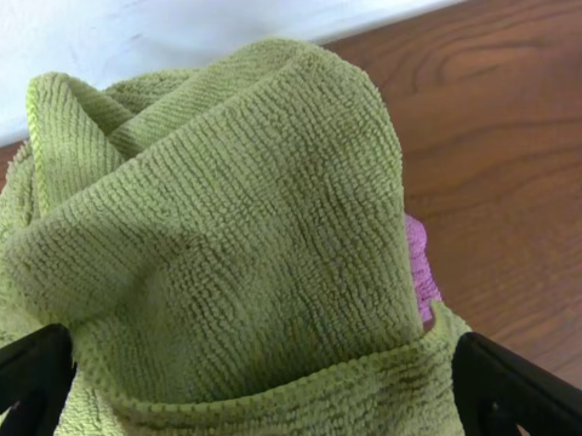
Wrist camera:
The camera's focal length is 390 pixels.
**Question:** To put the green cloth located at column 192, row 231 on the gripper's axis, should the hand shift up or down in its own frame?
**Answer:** Up

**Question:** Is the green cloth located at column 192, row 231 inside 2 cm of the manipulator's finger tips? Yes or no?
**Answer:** No

